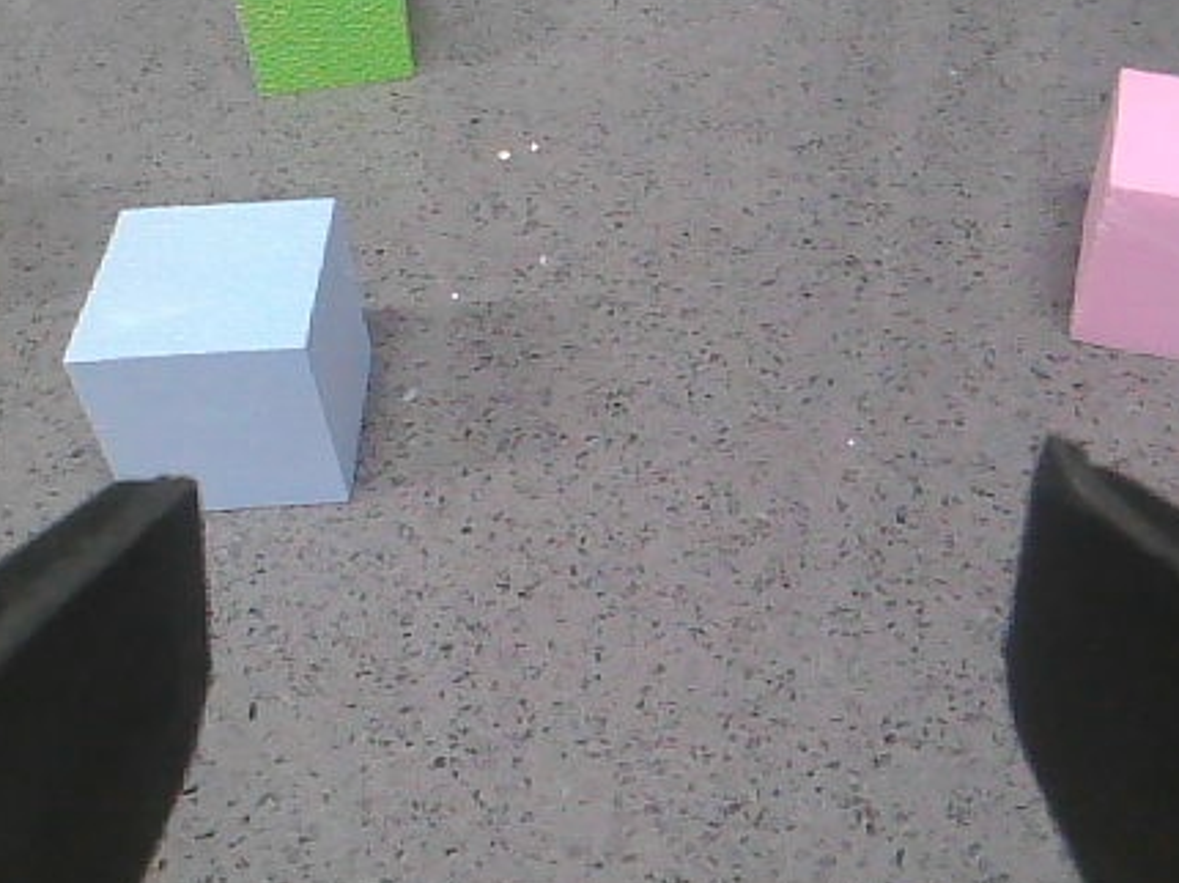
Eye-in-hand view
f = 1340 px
Query: What's the actual width across the blue block at (220, 346)?
A: 23 millimetres B: 44 millimetres C: 12 millimetres D: 86 millimetres
Result: D
Query: Guess how far the blue block at (220, 346) is from the lens.
A: 203 millimetres B: 334 millimetres
Result: B
